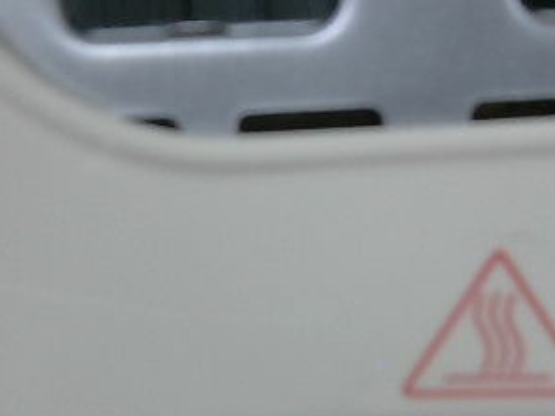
**Question:** Less than 17 cm from the camera: is that where pixel <314, 223> is?
a: Yes
b: No
**Answer:** a: Yes

**Question:** Can you measure pixel <323, 373> to pixel <227, 74>?
a: 2.9 cm
b: 1.6 cm
**Answer:** a: 2.9 cm

**Question:** So how far away from us is pixel <227, 74> in this picture?
a: 12.7 cm
b: 8.2 cm
**Answer:** b: 8.2 cm

**Question:** What's the depth of pixel <27, 409> in this frame?
a: 4.2 cm
b: 5.9 cm
c: 8.3 cm
**Answer:** c: 8.3 cm

**Question:** Pixel <27, 409> is how far from pixel <510, 77>?
a: 17.6 cm
b: 9.8 cm
c: 31.6 cm
d: 5.5 cm
**Answer:** d: 5.5 cm

**Question:** Tell me the distance from the viewpoint to pixel <323, 373>.
a: 3.4 cm
b: 2.3 cm
c: 8.0 cm
d: 5.2 cm
**Answer:** c: 8.0 cm

